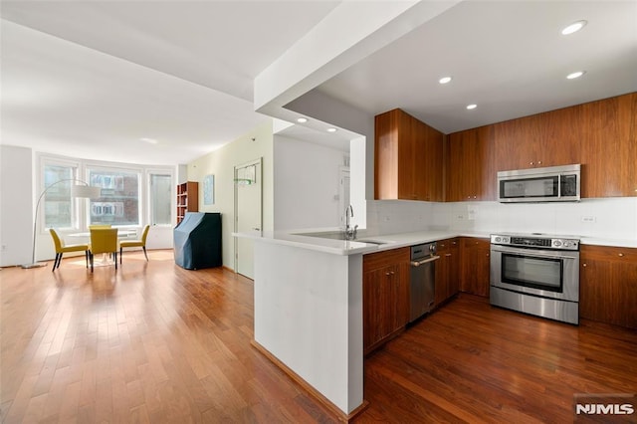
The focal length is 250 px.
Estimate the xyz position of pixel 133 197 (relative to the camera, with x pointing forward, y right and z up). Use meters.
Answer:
(7.71, -5.68, 0.44)

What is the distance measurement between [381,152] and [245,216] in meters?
2.79

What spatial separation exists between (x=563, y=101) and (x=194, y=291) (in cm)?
542

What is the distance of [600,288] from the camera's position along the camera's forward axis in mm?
2658

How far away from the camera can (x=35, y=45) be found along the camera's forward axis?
84.4 inches

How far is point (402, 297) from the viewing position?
2.48 m

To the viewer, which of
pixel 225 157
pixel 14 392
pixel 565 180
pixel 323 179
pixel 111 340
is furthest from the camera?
pixel 225 157

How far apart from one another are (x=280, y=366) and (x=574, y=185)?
12.4 feet

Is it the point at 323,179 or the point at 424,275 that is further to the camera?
the point at 323,179

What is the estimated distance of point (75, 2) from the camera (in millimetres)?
1473

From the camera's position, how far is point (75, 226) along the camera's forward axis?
6730 millimetres

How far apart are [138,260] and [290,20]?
6.75 metres

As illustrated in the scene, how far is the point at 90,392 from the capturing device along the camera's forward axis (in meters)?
1.71

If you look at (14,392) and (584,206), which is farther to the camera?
(584,206)

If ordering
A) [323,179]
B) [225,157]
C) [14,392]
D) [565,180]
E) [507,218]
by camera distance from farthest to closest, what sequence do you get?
[225,157] → [323,179] → [507,218] → [565,180] → [14,392]

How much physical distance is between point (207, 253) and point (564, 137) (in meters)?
6.17

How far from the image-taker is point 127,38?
69.4 inches

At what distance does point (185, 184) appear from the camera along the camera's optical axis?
7246 millimetres

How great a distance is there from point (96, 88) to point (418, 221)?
15.3ft

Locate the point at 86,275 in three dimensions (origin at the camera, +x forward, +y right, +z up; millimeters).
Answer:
(4762, -4414, -1200)

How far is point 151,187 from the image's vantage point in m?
7.96

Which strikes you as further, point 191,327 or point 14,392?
point 191,327

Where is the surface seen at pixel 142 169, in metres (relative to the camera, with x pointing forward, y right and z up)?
(7.79, -5.46, 1.31)
